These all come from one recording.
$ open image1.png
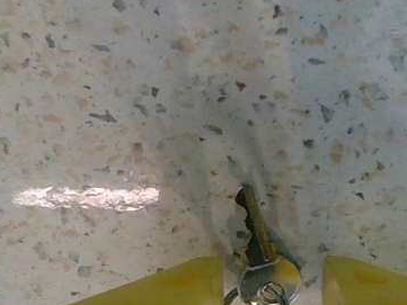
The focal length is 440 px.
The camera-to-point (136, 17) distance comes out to 8.4 cm.
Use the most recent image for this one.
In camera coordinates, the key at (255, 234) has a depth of 9.4 cm.
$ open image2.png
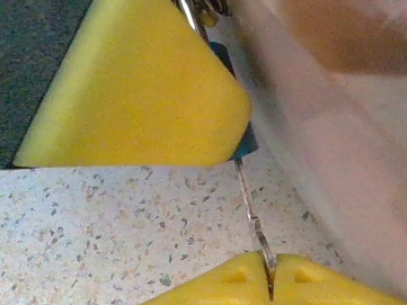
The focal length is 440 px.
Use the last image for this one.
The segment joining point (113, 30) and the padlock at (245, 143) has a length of 3.8 cm.
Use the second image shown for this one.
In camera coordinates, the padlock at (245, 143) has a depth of 9.3 cm.
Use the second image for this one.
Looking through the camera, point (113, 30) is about 6.6 cm away.
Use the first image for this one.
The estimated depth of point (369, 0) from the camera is 7.4 cm.
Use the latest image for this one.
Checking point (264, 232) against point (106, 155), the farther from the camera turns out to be point (264, 232).
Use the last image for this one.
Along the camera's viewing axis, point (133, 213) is 17.6 cm out.
